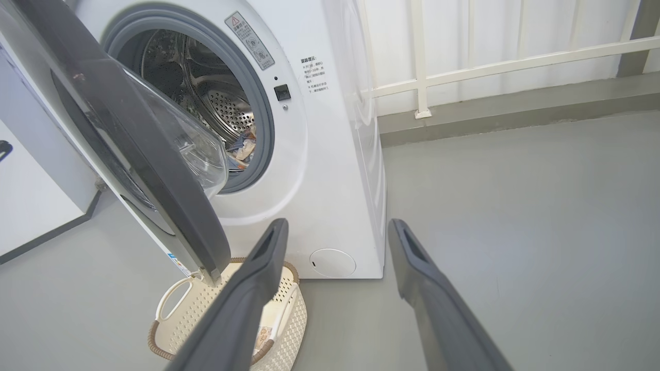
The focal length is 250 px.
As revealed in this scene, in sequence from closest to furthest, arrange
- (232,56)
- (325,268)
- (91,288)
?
(232,56) < (325,268) < (91,288)

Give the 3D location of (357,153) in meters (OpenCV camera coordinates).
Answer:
(0.046, -0.049, 0.397)

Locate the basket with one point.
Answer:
[201, 309]

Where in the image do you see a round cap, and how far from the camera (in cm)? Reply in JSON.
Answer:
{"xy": [333, 263], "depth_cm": 55.5}

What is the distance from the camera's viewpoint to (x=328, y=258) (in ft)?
1.796

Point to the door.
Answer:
(139, 155)

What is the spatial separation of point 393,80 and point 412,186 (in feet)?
1.596

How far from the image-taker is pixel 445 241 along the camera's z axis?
62.5cm

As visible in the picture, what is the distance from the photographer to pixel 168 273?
805mm

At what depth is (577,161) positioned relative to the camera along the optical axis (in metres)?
0.751

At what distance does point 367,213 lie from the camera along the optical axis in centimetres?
45.3

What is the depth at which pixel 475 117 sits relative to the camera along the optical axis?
1025 mm

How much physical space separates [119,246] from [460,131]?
147.9 centimetres

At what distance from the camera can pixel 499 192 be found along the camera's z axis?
723mm

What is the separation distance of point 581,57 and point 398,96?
2.233 feet

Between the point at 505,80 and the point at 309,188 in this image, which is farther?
the point at 505,80

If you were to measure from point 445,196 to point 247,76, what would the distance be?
65.9 centimetres

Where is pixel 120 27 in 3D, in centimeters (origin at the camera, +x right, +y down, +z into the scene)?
(-30.7, -23.6, 36.3)

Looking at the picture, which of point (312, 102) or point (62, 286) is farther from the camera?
point (62, 286)

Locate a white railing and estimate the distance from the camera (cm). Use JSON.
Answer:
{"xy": [428, 78], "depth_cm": 102.6}

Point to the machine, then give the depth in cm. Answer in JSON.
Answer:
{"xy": [330, 170], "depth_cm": 41.8}

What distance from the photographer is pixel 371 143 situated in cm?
53.1
